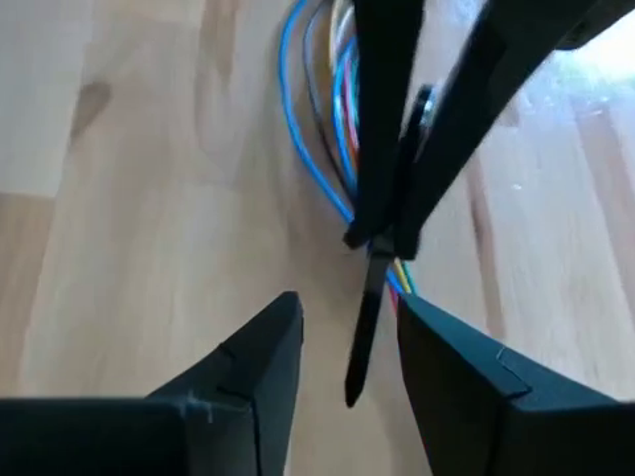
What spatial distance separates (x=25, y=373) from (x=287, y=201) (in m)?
0.11

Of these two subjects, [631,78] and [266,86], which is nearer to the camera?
[266,86]

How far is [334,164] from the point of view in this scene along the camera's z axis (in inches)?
7.67

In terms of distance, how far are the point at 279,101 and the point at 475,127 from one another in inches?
4.88

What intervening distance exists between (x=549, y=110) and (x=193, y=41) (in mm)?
204

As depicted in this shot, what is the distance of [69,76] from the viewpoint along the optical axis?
170mm

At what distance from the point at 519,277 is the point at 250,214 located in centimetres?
13.0

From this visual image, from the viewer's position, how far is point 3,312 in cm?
13.5

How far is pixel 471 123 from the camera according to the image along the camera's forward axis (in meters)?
0.09

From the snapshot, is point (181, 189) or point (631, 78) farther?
point (631, 78)

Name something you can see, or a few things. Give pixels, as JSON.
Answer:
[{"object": "ziptie", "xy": [381, 258]}]

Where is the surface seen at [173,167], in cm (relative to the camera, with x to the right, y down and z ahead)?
(-5.8, -2.8, 17.1)

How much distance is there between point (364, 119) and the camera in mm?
95

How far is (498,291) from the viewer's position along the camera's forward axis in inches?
7.78

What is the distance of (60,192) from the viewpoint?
0.504 ft

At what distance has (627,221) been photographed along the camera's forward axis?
241mm

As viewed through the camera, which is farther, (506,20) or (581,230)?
(581,230)

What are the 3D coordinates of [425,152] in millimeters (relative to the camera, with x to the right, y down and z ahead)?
(24, -19, 96)
